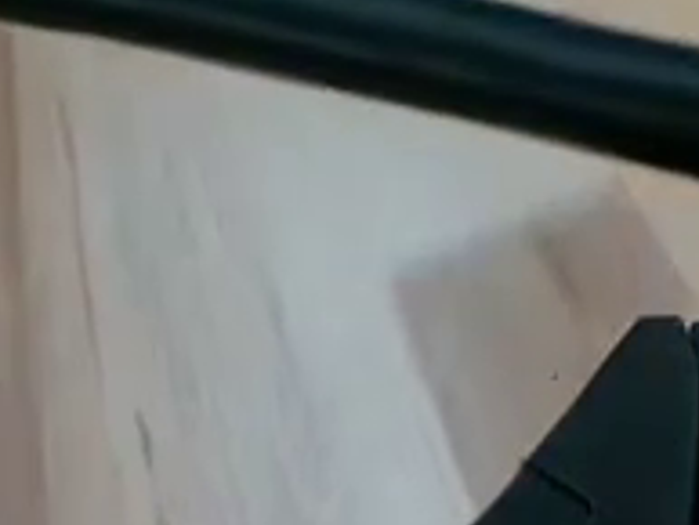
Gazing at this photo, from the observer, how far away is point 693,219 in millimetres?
194

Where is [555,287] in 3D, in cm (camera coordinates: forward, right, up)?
(19.4, 3.5, -0.4)

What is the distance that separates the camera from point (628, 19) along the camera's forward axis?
22.8 centimetres

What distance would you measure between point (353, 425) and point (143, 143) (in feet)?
0.27

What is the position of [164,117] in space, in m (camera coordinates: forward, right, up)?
(0.246, -0.036, 0.030)

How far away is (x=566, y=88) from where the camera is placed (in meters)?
0.06

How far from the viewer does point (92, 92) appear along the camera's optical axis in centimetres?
25.7

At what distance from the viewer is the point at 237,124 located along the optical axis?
23.9cm

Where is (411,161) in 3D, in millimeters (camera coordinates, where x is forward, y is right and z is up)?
(220, 12, 19)

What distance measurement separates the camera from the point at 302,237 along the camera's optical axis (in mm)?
216

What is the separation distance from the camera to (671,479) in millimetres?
72

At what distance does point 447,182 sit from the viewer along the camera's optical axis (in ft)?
0.70

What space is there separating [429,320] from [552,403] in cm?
2.7

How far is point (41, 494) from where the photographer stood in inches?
7.79
